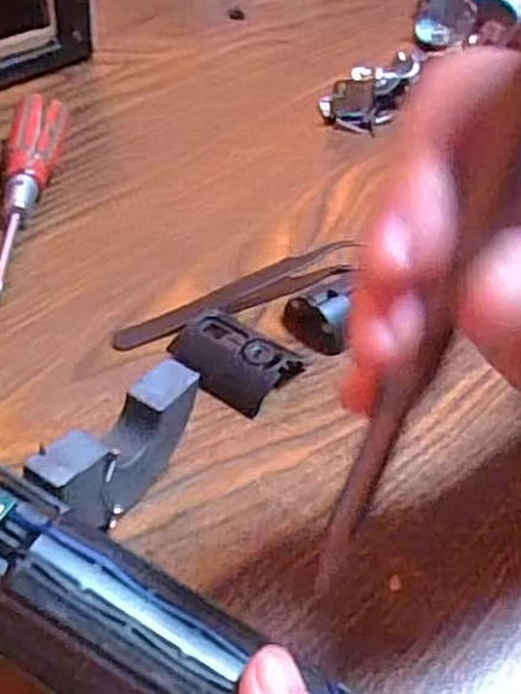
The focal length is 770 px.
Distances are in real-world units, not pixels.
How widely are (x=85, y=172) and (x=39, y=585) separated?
268 mm

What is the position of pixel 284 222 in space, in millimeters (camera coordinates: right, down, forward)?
(11, -59, 364)

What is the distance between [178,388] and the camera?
0.239 metres

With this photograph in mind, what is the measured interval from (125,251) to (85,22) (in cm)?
19.6

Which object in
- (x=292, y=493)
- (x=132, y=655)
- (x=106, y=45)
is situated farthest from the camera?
(x=106, y=45)

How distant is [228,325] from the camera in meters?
0.287

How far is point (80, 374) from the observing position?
0.922 feet

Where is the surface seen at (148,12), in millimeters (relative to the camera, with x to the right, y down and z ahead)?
(-77, -228, 528)

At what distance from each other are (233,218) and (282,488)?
6.17 inches

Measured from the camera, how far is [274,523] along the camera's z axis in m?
0.240

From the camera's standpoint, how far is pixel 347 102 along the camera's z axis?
0.434m

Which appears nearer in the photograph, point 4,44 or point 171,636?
point 171,636

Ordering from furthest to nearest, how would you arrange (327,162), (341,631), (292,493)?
(327,162) > (292,493) > (341,631)

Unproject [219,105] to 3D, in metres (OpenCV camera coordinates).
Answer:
(-0.023, -0.137, 0.442)

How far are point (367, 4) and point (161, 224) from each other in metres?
0.326

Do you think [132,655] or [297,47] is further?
[297,47]

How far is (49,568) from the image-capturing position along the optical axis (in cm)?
15.7

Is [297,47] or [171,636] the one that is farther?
[297,47]

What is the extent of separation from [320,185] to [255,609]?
0.234 m

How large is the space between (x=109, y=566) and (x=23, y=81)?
0.354 m

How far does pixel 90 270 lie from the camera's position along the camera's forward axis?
0.326 metres

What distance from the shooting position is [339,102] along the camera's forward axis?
435 mm

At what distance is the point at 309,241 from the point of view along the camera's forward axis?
0.354 m
